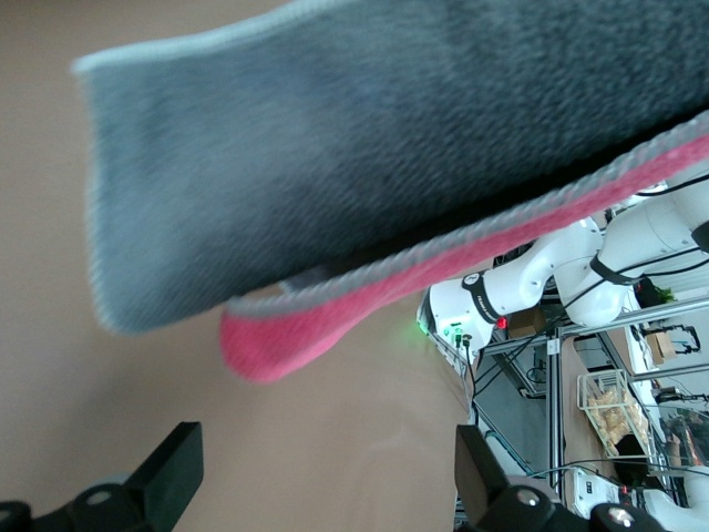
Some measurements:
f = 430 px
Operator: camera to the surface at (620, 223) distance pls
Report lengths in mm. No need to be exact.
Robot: Looking through the camera, the surface at (620, 223) is about 806 millimeters away.
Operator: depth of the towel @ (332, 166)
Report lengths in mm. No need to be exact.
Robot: The towel @ (332, 166) has a depth from the camera of 139 millimeters.
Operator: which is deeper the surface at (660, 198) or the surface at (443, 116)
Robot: Comparing the surface at (443, 116) and the surface at (660, 198), the more distant object is the surface at (660, 198).
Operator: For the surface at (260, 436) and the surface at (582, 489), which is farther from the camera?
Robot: Given the surface at (260, 436) and the surface at (582, 489), the farther one from the lens is the surface at (582, 489).
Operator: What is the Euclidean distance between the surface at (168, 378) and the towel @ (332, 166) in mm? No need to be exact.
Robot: The towel @ (332, 166) lies at a distance from the surface at (168, 378) of about 476 millimeters.
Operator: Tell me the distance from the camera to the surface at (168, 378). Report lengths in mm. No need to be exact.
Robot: From where the picture was taken, the surface at (168, 378) is about 524 millimeters away.
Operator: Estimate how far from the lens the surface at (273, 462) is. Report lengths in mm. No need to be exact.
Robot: Judging by eye, the surface at (273, 462) is 597 millimeters from the camera.
